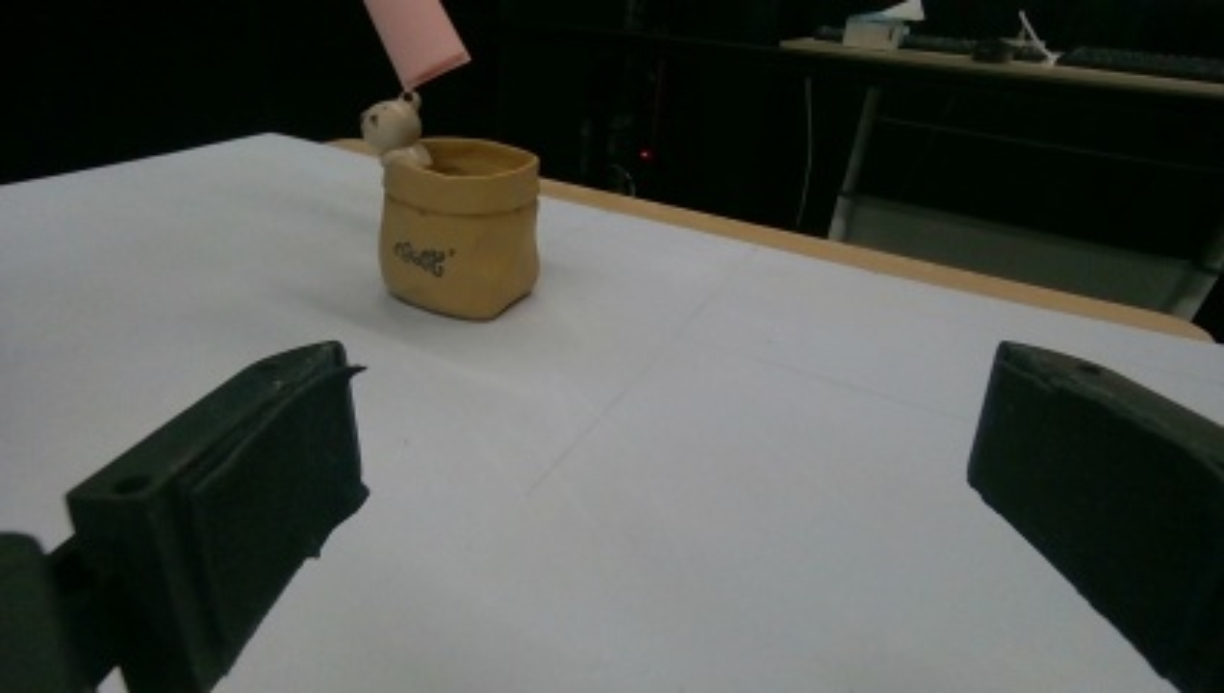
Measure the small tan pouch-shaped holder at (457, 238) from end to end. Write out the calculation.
Actual span ≈ 7.6 cm
Edges: (382, 229), (532, 229)
Span in the image = 532 − 382 = 150 px
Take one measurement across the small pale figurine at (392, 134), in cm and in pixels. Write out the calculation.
Actual span ≈ 2.5 cm
Edges: (366, 139), (420, 129)
Span in the image = √((420 − 366)² + (139 − 129)²) = 55 px
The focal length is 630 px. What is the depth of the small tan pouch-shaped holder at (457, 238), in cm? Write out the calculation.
Depth = focal length × actual span / span in the image = 630 × 7.6 / 150 = 31.9 cm
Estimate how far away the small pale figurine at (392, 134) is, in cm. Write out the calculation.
Depth = focal length × actual span / span in the image = 630 × 2.5 / 55 = 28.6 cm
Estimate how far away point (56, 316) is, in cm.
30.8
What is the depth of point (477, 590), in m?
0.186
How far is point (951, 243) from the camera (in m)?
1.570
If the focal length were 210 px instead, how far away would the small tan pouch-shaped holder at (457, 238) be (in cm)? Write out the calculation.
Depth = focal length × actual span / span in the image = 210 × 7.6 / 150 = 10.6 cm
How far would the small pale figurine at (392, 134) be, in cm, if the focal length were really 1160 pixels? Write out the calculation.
Depth = focal length × actual span / span in the image = 1160 × 2.5 / 55 = 52.7 cm
